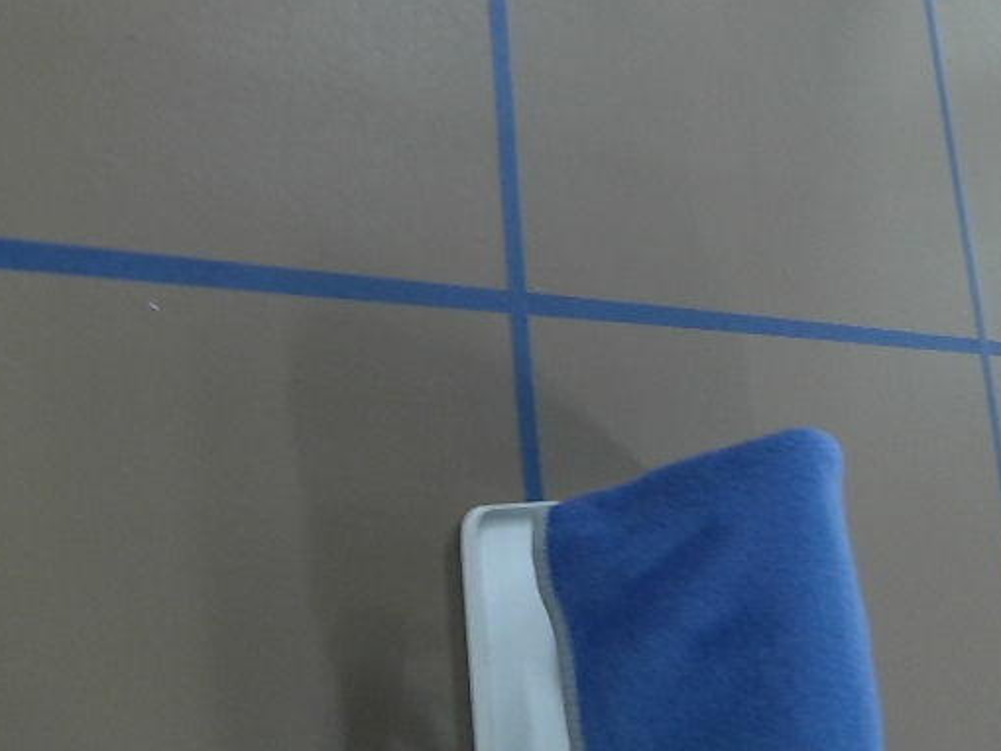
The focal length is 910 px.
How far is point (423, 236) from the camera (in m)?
0.377
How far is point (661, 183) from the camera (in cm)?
46.4
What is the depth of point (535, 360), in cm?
40.0
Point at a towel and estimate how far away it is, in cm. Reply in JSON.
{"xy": [699, 588], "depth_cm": 29.1}
